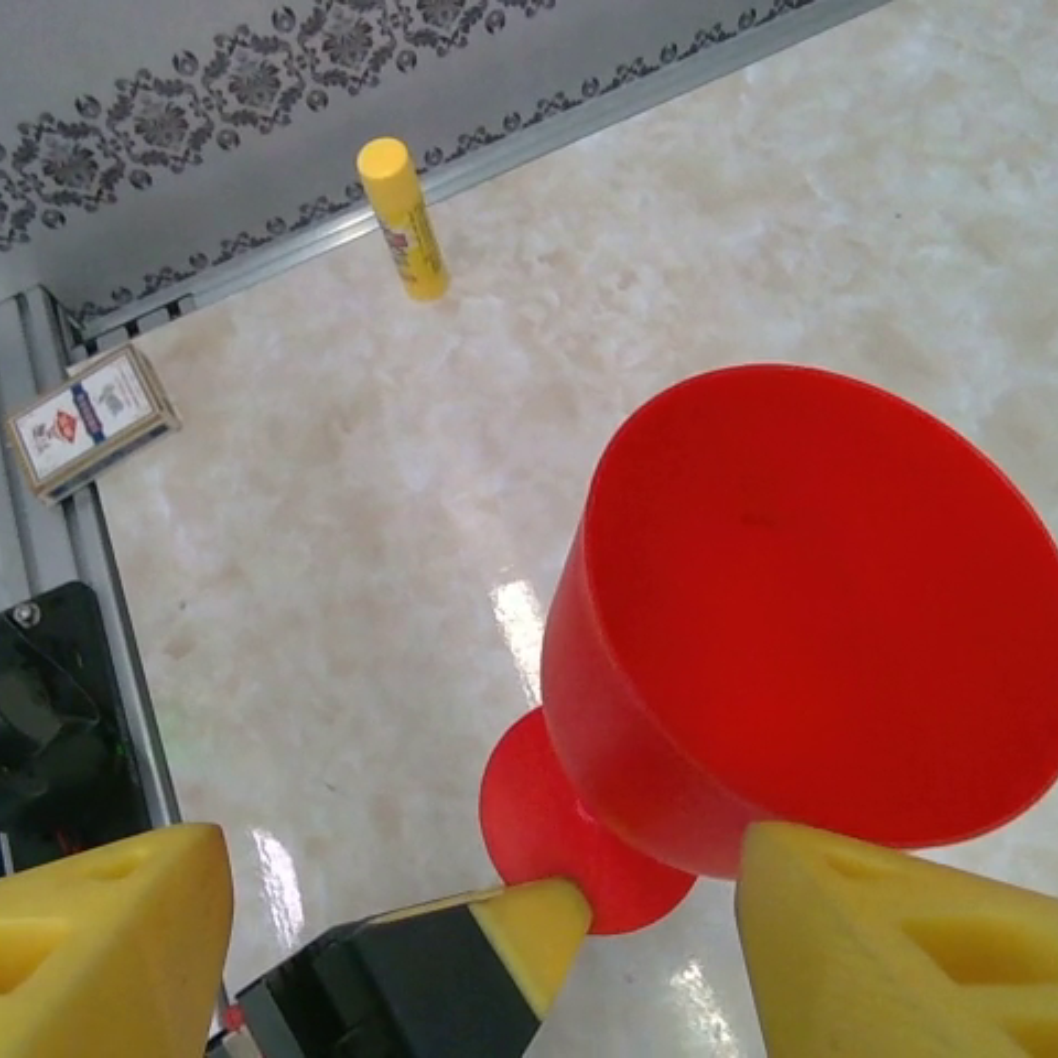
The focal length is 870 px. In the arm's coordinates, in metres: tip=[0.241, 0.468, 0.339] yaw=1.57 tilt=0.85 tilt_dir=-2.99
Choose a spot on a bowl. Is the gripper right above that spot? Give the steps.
Bowl: at (810, 620)
Going straight down, the gripper lands at: (597, 884)
Error right in the image ≈ 0.055 m
Error up in the image ≈ 0.048 m
Image right, in the arm's axes = (cos(yaw), sin(yaw)) = (cos(1.57), sin(1.57)) = (0.001, 1.000)
Image up, in the arm's axes = (-sin(yaw), cos(yaw)) = (-1.000, 0.001)
Move = error right × image right + error up × image up = 0.055 × (0.001, 1.000) + 0.048 × (-1.000, 0.001) = (-0.048, 0.055) m
Goal = tip + move = (0.241, 0.468) + (-0.048, 0.055) = (0.193, 0.523) m
Length of the move = √((-0.048)² + 0.055²) = 0.073 m
Lined up (within 0.02 m)? 0.073 ≥ 0.02, so no
